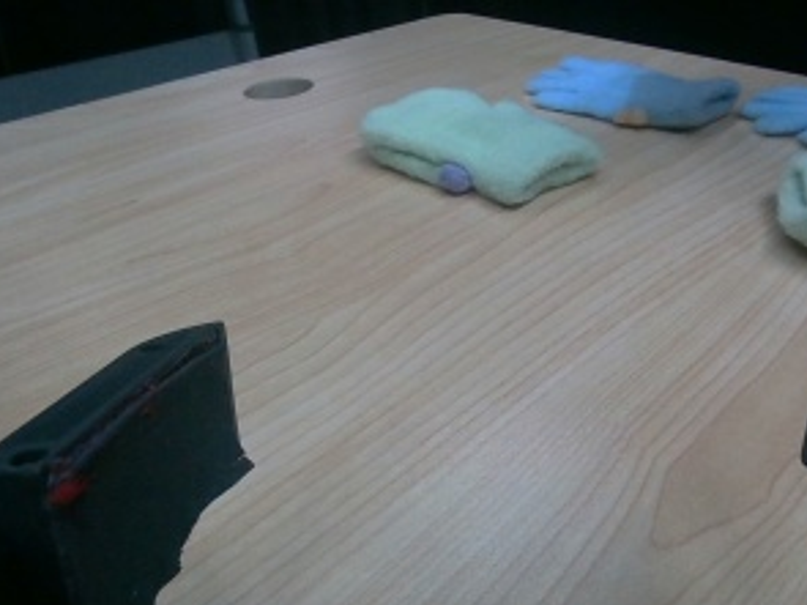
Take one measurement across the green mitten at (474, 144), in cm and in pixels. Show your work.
Real size: about 11.8 cm
Endpoints: (365, 115), (587, 175)
Size in the image = sqrt((587 - 365)^2 + (175 - 115)^2) = 230 px
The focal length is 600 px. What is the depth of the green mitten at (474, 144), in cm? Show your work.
Depth = focal length * real size / size in the image = 600 * 11.8 / 230 = 30.8 cm
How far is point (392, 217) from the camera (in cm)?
26.8
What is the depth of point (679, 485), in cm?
15.1
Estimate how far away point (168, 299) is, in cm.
22.5
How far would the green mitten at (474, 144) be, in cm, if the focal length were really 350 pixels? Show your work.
Depth = focal length * real size / size in the image = 350 * 11.8 / 230 = 18.0 cm
